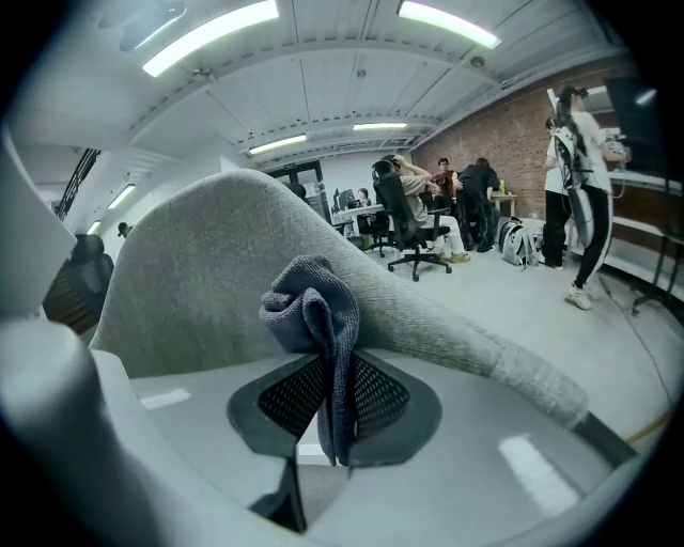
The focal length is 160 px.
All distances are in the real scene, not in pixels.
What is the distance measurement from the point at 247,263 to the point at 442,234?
1.723 meters

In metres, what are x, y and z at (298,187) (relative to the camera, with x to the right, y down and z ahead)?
(-0.406, -0.817, 1.479)

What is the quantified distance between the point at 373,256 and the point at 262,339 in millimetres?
2406

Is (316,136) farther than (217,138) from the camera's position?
Yes

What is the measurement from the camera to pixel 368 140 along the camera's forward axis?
11.980 ft

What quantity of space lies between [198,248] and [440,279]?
5.343 ft

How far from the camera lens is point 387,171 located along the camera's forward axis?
124.3 cm

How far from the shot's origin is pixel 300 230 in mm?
124

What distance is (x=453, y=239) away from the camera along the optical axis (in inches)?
61.58

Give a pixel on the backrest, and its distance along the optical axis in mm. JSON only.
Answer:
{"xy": [203, 266], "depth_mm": 150}

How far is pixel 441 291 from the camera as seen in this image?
1173mm

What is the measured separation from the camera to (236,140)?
2.505m

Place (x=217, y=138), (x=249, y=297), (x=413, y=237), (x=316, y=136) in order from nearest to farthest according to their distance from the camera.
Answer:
(x=249, y=297) → (x=413, y=237) → (x=217, y=138) → (x=316, y=136)

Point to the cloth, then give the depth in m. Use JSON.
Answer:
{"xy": [314, 321], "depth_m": 0.091}

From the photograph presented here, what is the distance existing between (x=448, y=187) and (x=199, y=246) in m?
3.093

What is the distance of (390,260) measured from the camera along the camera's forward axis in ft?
7.080

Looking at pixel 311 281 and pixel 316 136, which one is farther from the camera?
pixel 316 136

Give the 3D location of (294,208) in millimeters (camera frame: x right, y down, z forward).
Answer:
(-38, -51, 127)

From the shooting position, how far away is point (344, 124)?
8.985 feet
